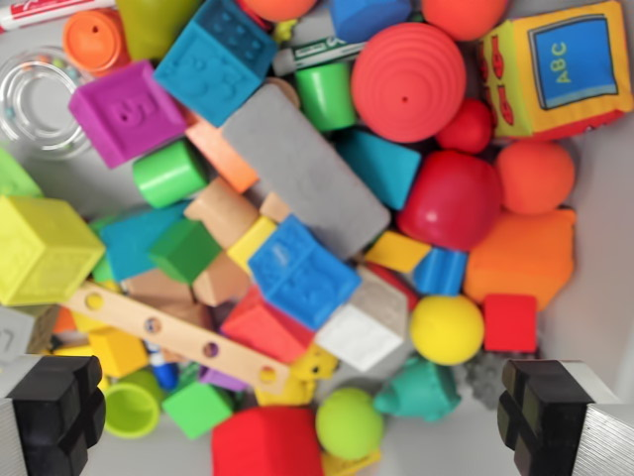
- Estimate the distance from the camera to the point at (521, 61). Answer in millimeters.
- 324 mm
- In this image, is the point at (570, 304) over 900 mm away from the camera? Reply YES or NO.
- NO
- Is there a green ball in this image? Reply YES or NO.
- YES
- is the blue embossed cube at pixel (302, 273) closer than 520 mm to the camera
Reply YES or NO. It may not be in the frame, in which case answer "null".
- YES
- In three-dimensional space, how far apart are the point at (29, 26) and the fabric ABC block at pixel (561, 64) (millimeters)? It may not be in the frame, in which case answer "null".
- 384 mm
